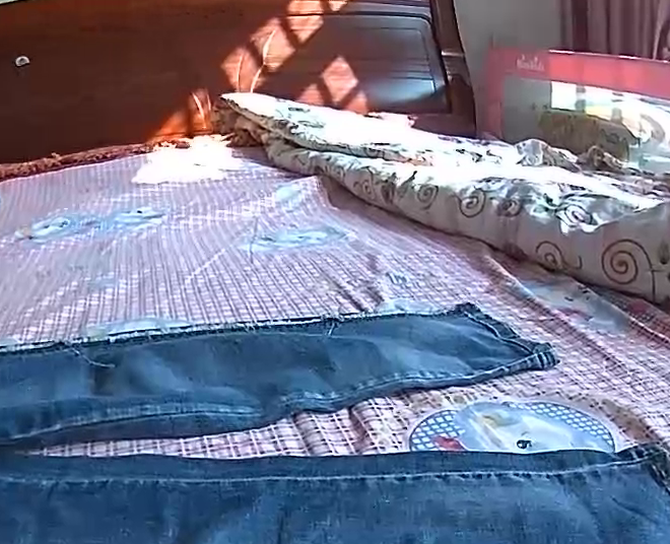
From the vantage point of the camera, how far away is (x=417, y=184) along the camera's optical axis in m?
1.049

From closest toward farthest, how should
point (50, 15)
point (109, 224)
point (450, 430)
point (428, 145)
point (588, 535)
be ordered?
point (588, 535), point (450, 430), point (109, 224), point (428, 145), point (50, 15)

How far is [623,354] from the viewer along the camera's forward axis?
0.553 m

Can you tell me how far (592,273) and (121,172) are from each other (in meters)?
1.090

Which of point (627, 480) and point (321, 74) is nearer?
point (627, 480)

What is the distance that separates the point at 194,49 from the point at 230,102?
39.8 cm

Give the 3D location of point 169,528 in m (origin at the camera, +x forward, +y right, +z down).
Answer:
(0.305, -0.087, 0.135)

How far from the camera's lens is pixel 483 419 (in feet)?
1.441

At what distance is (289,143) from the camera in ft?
5.025

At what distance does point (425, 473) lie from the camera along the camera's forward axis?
36.1 cm

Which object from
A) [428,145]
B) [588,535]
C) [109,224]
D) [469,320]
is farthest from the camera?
[428,145]

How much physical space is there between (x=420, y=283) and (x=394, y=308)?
0.090 m

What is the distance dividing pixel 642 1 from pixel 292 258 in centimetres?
196.4

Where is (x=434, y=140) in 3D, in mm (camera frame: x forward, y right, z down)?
(1547, 254, -335)

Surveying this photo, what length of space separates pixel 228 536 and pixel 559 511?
0.634 feet

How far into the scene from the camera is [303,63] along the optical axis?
207.6cm

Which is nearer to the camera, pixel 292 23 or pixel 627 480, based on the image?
pixel 627 480

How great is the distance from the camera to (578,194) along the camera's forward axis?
2.790 ft

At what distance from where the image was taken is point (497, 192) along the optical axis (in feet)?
2.992

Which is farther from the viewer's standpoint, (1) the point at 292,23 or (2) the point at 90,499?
(1) the point at 292,23

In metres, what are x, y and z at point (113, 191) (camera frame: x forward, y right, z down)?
(1.294, -0.462, -0.189)

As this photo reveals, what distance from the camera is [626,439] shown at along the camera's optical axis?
0.415m

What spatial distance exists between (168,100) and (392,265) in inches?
54.75
